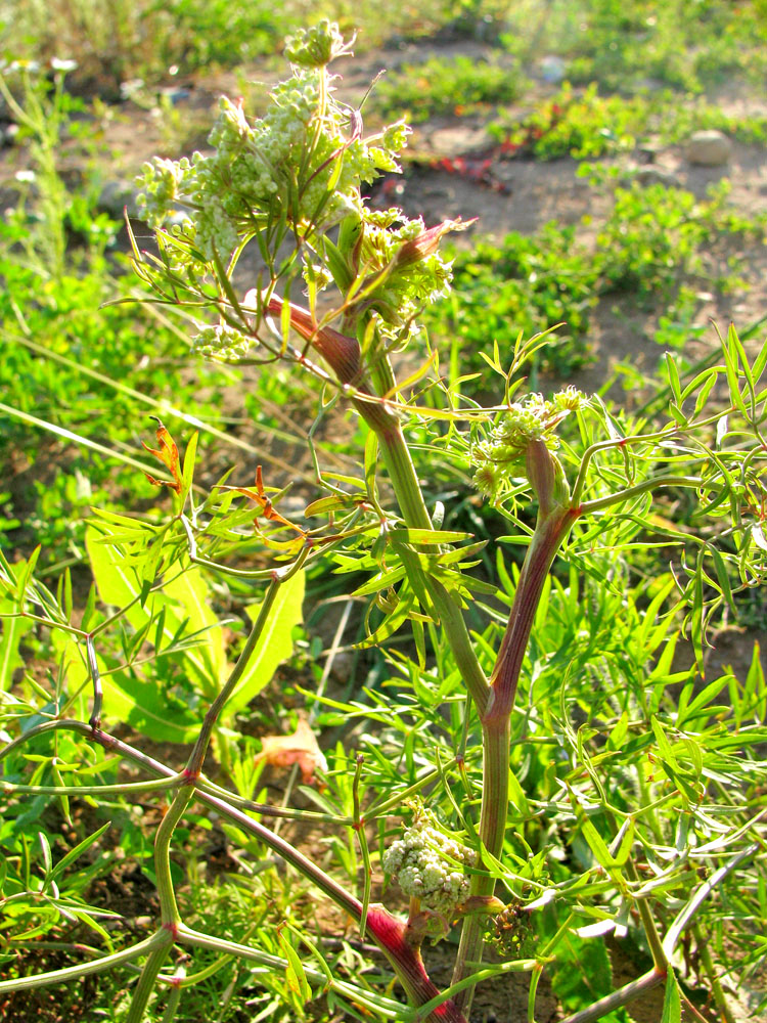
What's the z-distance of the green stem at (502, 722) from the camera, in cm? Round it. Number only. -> 57
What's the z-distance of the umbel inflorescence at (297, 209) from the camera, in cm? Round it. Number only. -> 51
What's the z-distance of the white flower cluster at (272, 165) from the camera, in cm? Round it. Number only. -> 51
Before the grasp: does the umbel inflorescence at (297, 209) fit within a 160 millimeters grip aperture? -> yes
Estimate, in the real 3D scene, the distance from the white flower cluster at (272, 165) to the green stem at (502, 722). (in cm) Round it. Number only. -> 26
